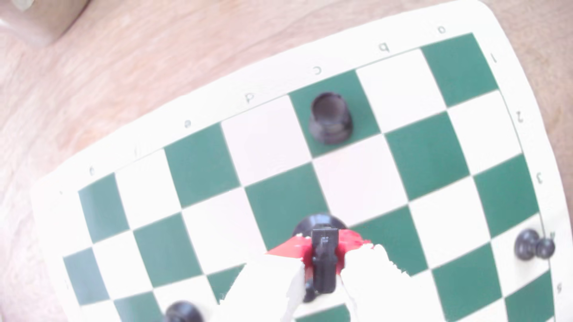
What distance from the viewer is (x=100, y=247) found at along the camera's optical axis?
0.646 ft

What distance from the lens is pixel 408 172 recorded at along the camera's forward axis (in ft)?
0.585

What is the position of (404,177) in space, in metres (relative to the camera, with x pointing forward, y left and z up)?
(0.178, -0.051, -0.005)

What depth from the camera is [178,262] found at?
0.622 ft

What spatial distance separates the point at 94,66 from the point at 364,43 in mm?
179

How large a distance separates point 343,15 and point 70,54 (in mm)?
202

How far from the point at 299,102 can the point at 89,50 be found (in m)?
0.163

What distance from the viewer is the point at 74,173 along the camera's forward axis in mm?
203

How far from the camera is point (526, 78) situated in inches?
6.78

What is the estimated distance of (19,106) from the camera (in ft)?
0.723

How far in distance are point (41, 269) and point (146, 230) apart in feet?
0.406

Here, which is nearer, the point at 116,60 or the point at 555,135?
the point at 555,135

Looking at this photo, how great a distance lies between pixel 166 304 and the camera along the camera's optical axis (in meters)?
0.189

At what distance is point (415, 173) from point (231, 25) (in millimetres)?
131

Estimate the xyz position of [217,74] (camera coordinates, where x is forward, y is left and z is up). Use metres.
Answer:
(0.195, 0.046, 0.053)

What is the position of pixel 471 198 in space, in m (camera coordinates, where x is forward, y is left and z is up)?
(0.173, -0.089, -0.015)

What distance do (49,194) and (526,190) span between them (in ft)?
1.019

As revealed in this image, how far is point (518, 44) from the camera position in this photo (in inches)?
6.86

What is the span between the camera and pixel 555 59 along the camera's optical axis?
0.170 meters
